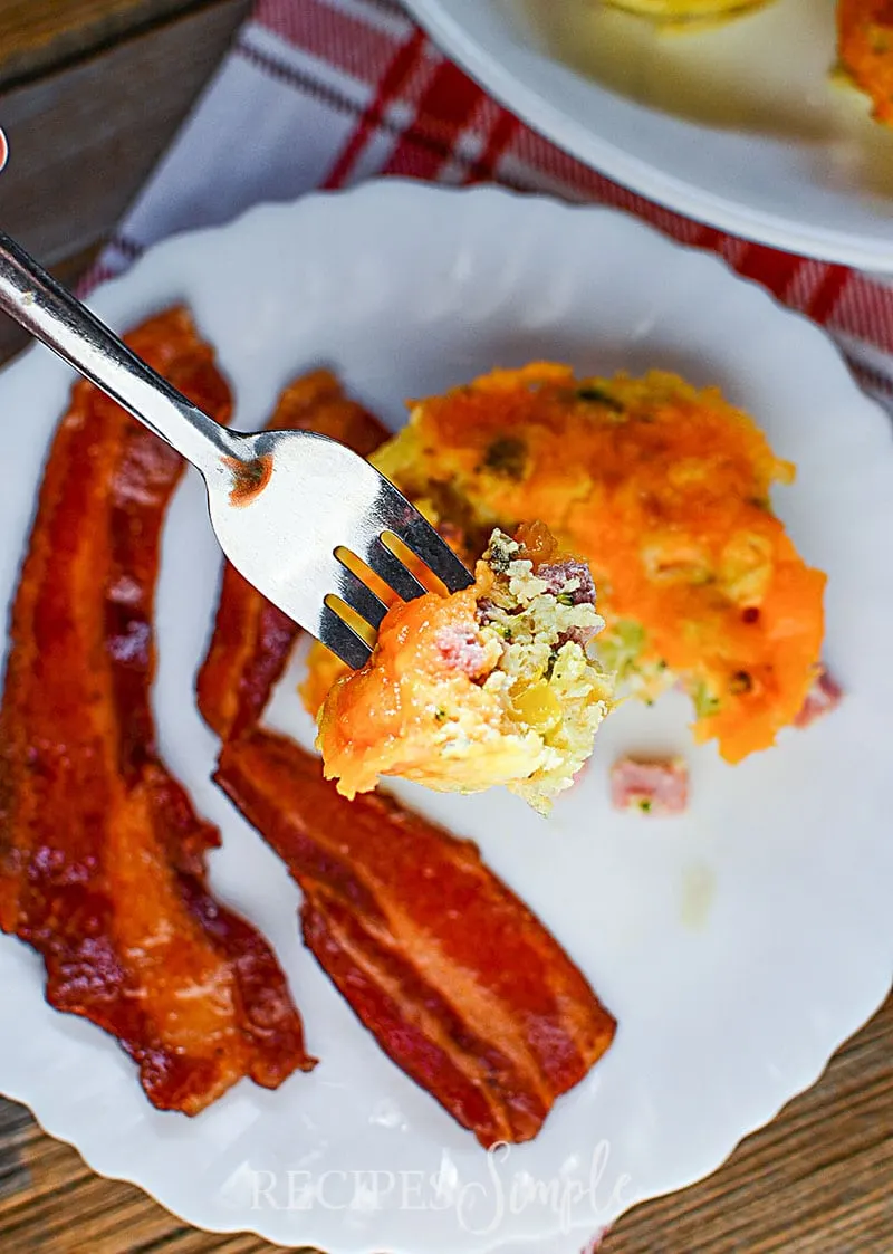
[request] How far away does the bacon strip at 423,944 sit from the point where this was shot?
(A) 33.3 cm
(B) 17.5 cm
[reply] A
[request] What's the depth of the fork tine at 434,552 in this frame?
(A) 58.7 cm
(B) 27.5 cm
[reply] B
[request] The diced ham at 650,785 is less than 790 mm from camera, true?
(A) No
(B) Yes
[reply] B
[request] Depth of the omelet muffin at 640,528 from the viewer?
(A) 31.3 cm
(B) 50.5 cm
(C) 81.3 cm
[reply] A
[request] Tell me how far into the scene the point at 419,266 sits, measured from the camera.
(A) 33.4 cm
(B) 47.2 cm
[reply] A
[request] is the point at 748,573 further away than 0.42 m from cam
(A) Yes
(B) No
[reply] B
